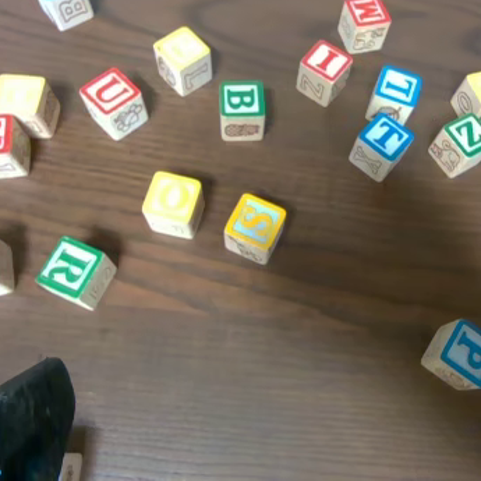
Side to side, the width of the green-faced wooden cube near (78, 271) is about 0.04 m.
